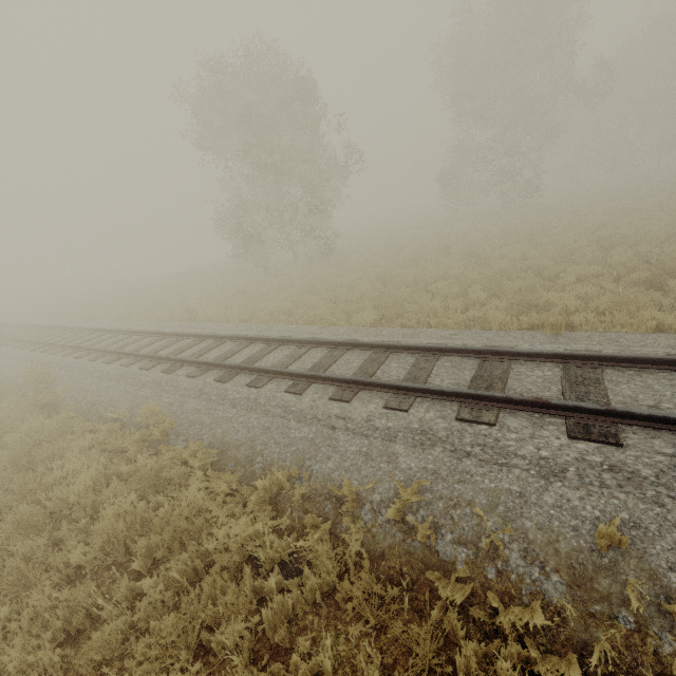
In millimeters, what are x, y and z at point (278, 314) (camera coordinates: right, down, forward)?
(-2228, -887, 12617)

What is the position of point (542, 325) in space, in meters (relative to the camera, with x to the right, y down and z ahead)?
(5.20, -0.31, 8.59)

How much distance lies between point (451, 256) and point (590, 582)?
15709mm

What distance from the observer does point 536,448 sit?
429 centimetres

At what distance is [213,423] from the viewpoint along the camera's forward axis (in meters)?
6.54

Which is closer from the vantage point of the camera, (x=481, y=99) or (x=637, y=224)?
(x=637, y=224)

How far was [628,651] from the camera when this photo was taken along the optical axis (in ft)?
9.06

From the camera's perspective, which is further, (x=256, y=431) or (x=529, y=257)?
(x=529, y=257)

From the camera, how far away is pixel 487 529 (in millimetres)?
3668

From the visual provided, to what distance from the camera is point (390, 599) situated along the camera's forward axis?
11.9 feet

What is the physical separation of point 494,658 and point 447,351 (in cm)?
472

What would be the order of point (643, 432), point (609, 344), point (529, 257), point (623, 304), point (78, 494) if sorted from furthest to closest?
point (529, 257)
point (623, 304)
point (609, 344)
point (78, 494)
point (643, 432)

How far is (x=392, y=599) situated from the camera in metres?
3.63

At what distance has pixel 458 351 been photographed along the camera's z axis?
671 centimetres

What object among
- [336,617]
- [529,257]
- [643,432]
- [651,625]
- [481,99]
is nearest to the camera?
[651,625]

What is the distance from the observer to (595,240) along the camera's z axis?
14203 millimetres

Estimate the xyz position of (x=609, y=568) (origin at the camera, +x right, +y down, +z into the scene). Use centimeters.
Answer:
(250, 212, 311)

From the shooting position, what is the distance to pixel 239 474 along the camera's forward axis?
536cm

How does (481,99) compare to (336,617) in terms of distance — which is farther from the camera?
(481,99)

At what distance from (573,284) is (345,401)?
919 centimetres

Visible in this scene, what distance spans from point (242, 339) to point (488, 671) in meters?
8.65

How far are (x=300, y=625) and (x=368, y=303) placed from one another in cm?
964
